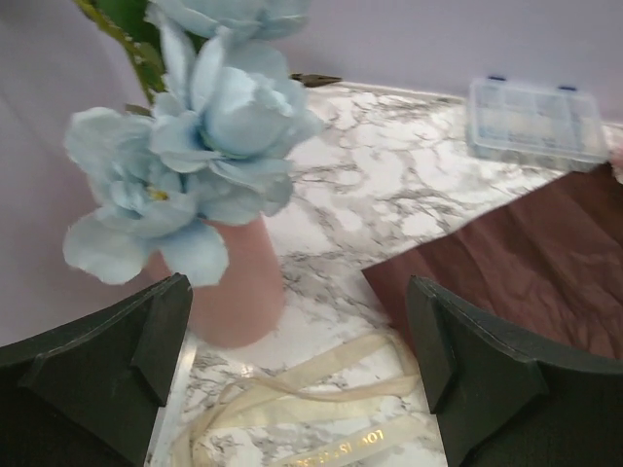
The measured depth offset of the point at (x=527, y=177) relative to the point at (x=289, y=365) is 13.7 cm.
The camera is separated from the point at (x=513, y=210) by 55.7 cm.
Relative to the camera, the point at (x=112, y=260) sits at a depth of 14.6 cm.
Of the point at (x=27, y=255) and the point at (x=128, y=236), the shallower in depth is the point at (x=128, y=236).
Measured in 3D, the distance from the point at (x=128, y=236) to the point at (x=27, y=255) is 15.7 cm.
